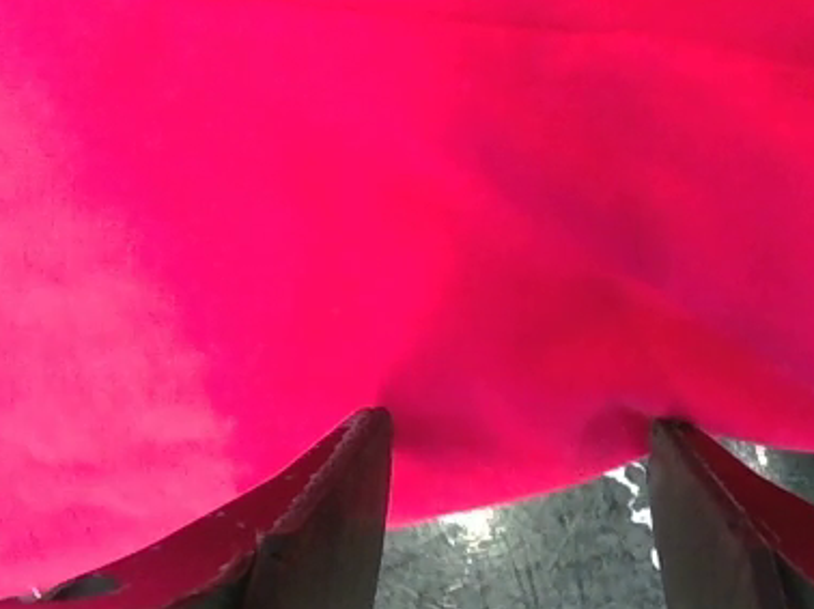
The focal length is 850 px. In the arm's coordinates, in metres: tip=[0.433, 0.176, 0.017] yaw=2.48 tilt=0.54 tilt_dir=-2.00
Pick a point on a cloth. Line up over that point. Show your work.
Cloth: pixel (537, 123)
Going straight down, the gripper lands at: (513, 430)
Offset right in the picture ≈ 0.004 m
Offset up in the picture ≈ 0.054 m
Picture right, in the arm's axes = (cos(yaw), sin(yaw)) = (cos(2.48), sin(2.48)) = (-0.789, 0.614)
Picture up, in the arm's axes = (-sin(yaw), cos(yaw)) = (-0.614, -0.789)
Move = offset right · picture right + offset up · picture up = 0.004 · (-0.789, 0.614) + 0.054 · (-0.614, -0.789) = (-0.036, -0.040) m
Target = tip + move = (0.433, 0.176) + (-0.036, -0.040) = (0.397, 0.136) m
Distance to move = √((-0.036)² + (-0.040)²) = 0.054 m
Lined up already (within 0.02 m)? 0.054 ≥ 0.02, so no
